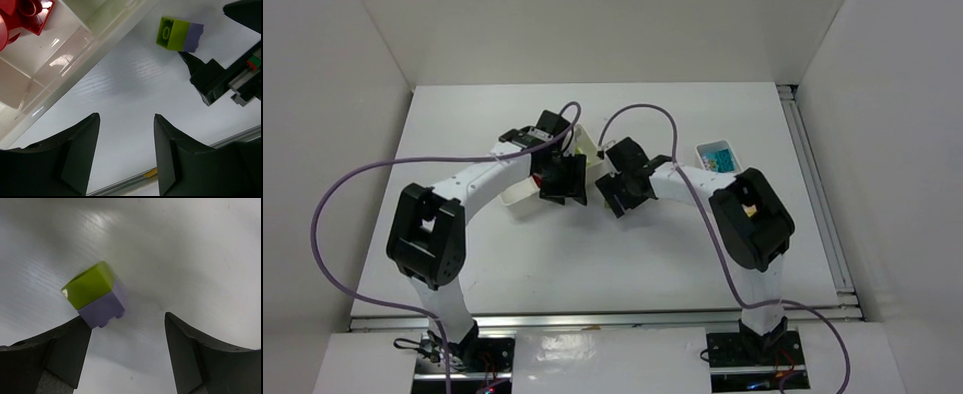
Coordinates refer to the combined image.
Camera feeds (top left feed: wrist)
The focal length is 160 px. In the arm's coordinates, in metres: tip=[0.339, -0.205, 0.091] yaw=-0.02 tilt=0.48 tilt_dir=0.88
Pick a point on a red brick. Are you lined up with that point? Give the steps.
Red brick: at (28, 12)
Going straight down, the gripper lands at: (108, 84)
Gap right in the image ~ -0.069 m
Gap up in the image ~ 0.086 m
Image right, in the arm's axes = (cos(yaw), sin(yaw)) = (cos(-0.02), sin(-0.02)) = (1.000, -0.020)
Image up, in the arm's axes = (-sin(yaw), cos(yaw)) = (0.020, 1.000)
Move = gap right * image right + gap up * image up = -0.069 * (1.000, -0.020) + 0.086 * (0.020, 1.000) = (-0.067, 0.087) m
Target = tip + move = (0.339, -0.205) + (-0.067, 0.087) = (0.272, -0.118) m
Distance to move = sqrt((-0.067)**2 + 0.087**2) = 0.110 m
Lined up (within 0.02 m)? 0.110 >= 0.02, so no
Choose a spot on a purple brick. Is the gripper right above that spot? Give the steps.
Purple brick: at (192, 37)
Going straight down, the gripper lands at: (108, 84)
Gap right in the image ~ 0.092 m
Gap up in the image ~ 0.061 m
Image right, in the arm's axes = (cos(yaw), sin(yaw)) = (cos(-0.02), sin(-0.02)) = (1.000, -0.020)
Image up, in the arm's axes = (-sin(yaw), cos(yaw)) = (0.020, 1.000)
Move = gap right * image right + gap up * image up = 0.092 * (1.000, -0.020) + 0.061 * (0.020, 1.000) = (0.093, 0.059) m
Target = tip + move = (0.339, -0.205) + (0.093, 0.059) = (0.432, -0.146) m
Distance to move = sqrt(0.093**2 + 0.059**2) = 0.110 m
Lined up (within 0.02 m)? 0.110 >= 0.02, so no
